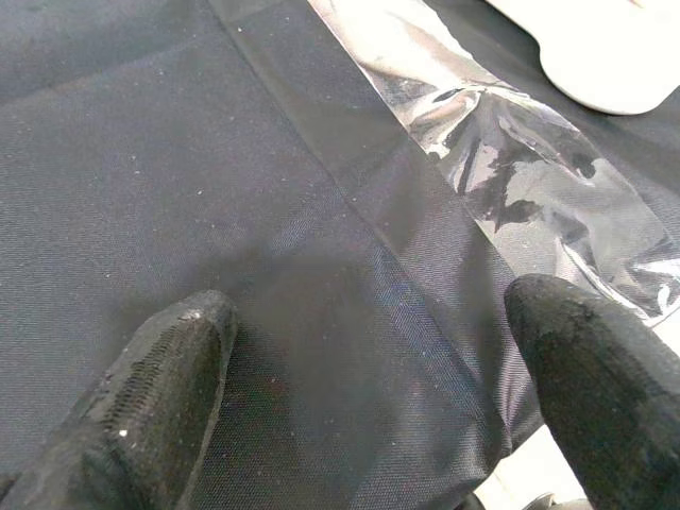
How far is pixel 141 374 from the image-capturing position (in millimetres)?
66

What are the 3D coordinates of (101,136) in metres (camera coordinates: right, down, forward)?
(-0.076, -0.037, 0.134)

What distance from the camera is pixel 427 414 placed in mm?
105

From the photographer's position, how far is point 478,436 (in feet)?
0.34

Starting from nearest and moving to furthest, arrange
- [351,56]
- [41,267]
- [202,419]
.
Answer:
[202,419] → [41,267] → [351,56]

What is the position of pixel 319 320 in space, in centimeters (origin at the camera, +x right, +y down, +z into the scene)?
(-0.6, 1.7, 11.3)

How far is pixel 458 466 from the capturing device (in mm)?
99

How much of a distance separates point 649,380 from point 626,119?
5.46 inches

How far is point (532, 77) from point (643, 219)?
2.67 inches

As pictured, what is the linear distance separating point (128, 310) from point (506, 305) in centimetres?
9.2

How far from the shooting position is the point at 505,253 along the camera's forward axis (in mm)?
129

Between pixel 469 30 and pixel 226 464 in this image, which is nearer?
pixel 226 464

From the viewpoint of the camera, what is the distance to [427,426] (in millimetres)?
103

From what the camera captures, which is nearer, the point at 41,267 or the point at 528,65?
the point at 41,267

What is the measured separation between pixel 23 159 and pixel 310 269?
0.09 meters

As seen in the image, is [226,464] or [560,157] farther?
[560,157]

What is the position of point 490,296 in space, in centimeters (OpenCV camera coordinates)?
(3.9, 1.2, 11.6)

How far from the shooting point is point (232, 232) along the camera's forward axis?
0.407 ft

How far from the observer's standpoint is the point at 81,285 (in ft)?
0.36

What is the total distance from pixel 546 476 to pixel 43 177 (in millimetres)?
154

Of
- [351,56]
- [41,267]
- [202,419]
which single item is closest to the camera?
[202,419]

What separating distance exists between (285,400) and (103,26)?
0.483 feet

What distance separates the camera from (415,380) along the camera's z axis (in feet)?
0.36
